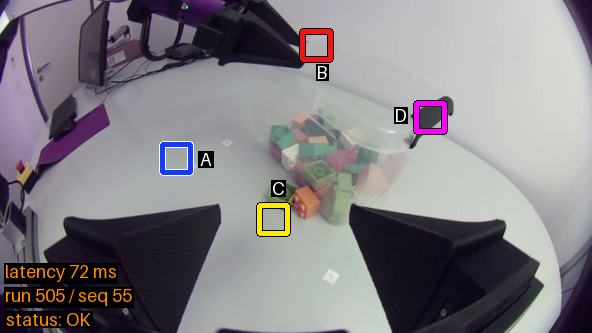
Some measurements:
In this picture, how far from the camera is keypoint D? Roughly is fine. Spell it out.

fifteen centimetres

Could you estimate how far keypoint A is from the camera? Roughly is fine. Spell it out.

thirty-six centimetres

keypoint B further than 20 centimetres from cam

yep

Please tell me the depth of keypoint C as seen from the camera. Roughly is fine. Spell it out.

twenty-eight centimetres

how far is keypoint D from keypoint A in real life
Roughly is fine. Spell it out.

thirty-nine centimetres

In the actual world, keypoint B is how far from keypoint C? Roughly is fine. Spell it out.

thirty-two centimetres

